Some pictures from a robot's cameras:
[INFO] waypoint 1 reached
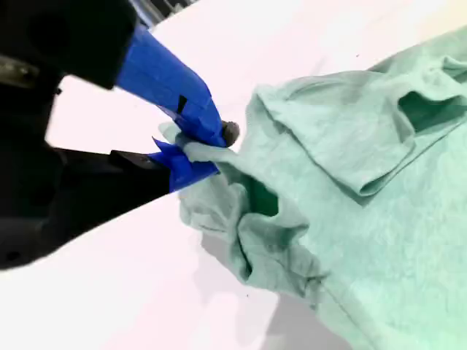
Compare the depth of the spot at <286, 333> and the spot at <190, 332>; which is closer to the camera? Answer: the spot at <286, 333>
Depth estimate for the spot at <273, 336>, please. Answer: 14.0 cm
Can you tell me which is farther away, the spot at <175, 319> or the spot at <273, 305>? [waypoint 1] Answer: the spot at <175, 319>
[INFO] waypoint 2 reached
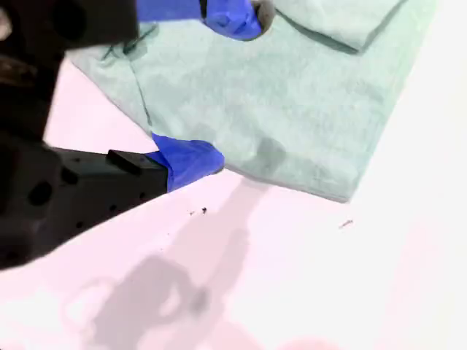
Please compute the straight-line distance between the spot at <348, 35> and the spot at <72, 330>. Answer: 21.2 cm
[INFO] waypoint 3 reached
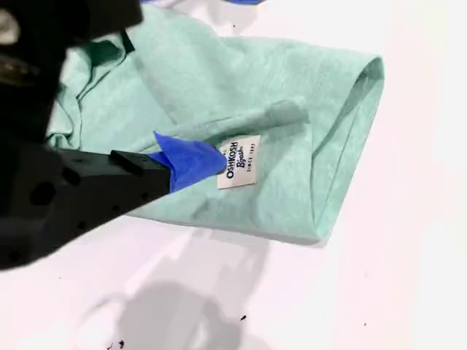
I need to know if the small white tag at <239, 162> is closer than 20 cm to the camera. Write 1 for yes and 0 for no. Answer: 1
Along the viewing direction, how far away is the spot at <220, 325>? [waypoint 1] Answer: 15.9 cm
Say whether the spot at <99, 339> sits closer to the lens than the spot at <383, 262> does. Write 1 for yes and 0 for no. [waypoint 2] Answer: 0
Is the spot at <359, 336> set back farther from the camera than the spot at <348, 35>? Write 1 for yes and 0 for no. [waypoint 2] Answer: 0
